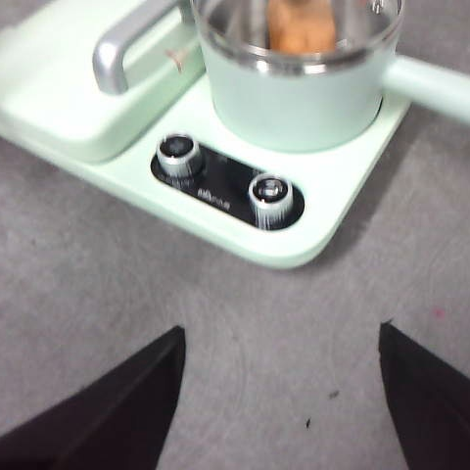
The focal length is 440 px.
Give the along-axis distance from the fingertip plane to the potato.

Roughly 25.7 cm

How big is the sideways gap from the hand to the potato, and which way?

Right by 1.6 cm

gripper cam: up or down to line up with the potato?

Up

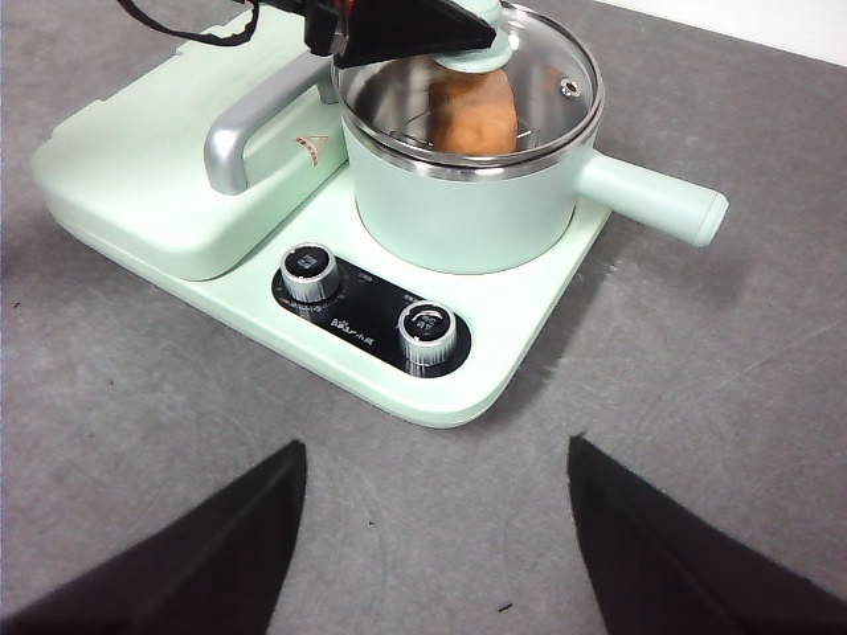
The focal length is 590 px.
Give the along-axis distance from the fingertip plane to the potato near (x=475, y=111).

Roughly 26.4 cm

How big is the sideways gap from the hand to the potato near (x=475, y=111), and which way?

Right by 2.4 cm

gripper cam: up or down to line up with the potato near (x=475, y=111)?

Up

